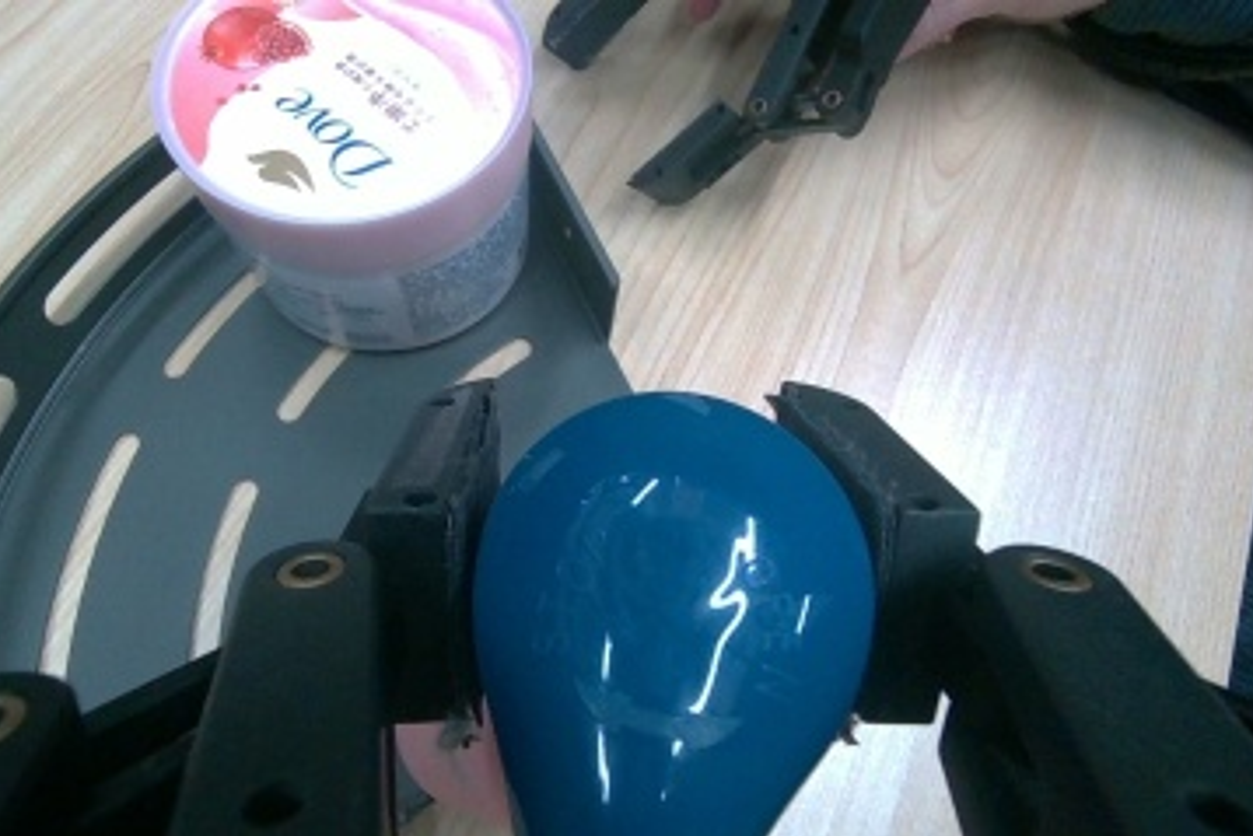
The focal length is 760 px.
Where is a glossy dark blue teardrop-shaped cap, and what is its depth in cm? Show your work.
Position in the image: (677, 603)
Edges: (477, 618), (872, 610)
Span in pixels = sqrt((872 - 477)^2 + (618 - 610)^2) = 395 px
Real span ≈ 4.0 cm
Distance = focal length * real span / span in pixels = 760 * 4.0 / 395 = 7.7 cm
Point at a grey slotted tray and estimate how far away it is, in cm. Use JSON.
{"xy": [138, 400], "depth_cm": 23.4}
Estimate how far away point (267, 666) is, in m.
0.060
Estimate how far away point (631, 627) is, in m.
0.071
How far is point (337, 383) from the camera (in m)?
0.240
